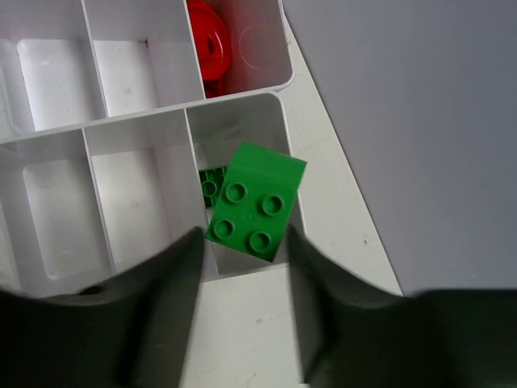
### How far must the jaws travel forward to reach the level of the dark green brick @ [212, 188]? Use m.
Around 0.084 metres.

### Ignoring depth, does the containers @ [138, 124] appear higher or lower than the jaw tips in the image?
Higher.

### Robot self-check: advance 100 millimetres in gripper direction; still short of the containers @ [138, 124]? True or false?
False.

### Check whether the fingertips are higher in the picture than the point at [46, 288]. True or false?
True.

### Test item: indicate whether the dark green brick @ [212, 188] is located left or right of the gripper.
Left.

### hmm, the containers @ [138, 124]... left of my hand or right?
Left.

